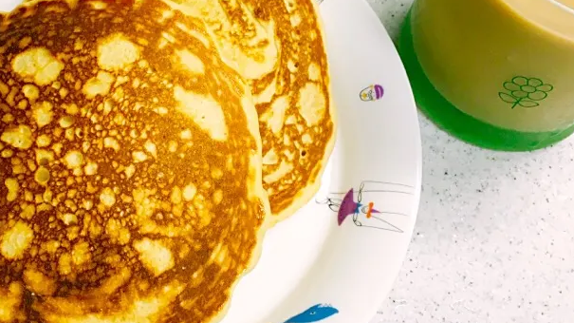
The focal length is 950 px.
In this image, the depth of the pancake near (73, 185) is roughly 287 mm.
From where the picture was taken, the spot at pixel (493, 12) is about 278 mm away.
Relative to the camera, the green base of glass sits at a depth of 326 mm.
